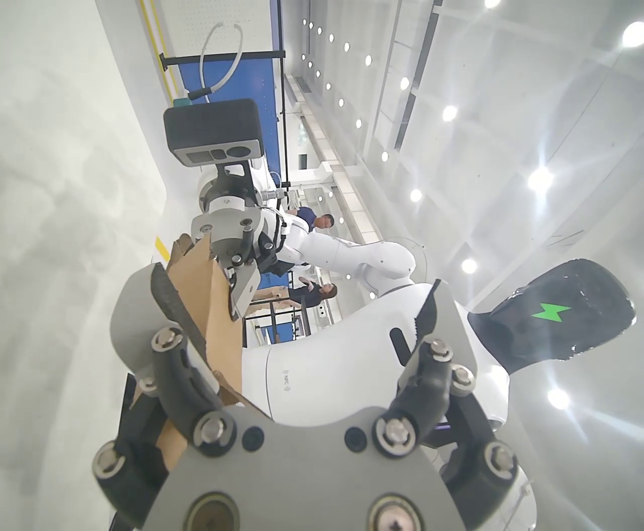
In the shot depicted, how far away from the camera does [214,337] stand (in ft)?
0.466

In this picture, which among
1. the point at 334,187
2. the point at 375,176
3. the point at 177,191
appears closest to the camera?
the point at 177,191

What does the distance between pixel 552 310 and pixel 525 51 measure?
4370 millimetres

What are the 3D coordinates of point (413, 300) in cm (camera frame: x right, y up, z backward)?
(20.9, -6.0, -47.1)

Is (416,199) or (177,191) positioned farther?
(416,199)

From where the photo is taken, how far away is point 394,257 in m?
0.603

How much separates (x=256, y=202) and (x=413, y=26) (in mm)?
5909

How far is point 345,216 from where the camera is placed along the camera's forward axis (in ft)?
20.933

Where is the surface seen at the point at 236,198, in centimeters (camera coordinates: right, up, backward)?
(-7.5, 7.5, -25.3)

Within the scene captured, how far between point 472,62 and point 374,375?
499.5 centimetres

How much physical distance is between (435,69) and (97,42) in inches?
208.89

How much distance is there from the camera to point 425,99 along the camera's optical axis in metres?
4.195

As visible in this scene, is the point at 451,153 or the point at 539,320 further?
the point at 451,153

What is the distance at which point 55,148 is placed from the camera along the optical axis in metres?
0.258

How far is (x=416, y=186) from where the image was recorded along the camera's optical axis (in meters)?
4.863

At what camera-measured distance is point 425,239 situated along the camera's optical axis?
4965 millimetres

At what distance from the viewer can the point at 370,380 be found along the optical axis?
42.1 cm

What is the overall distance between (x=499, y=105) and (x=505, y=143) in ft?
1.761

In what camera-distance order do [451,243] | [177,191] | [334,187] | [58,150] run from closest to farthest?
[58,150]
[177,191]
[451,243]
[334,187]

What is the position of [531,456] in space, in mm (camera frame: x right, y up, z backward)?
(3381, -2828, -3268)

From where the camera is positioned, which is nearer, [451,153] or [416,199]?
[451,153]

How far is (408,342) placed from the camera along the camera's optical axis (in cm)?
41.6

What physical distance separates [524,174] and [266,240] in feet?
14.738
